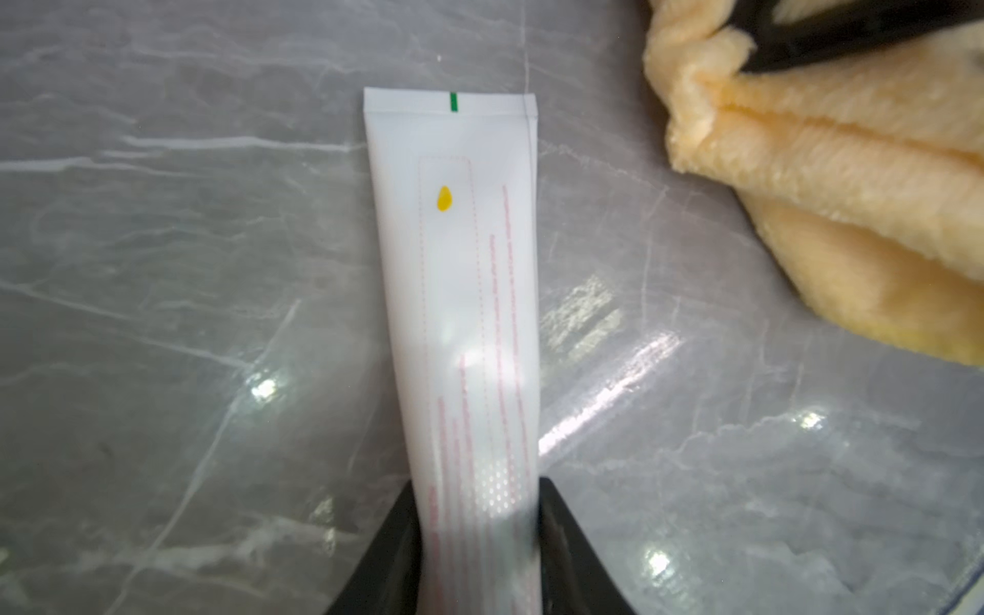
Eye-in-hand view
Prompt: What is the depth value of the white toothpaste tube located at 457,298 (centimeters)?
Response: 9.3

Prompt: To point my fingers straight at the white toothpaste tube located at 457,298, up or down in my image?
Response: up

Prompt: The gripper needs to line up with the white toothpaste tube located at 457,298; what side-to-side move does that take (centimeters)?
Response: 0.7 to the left

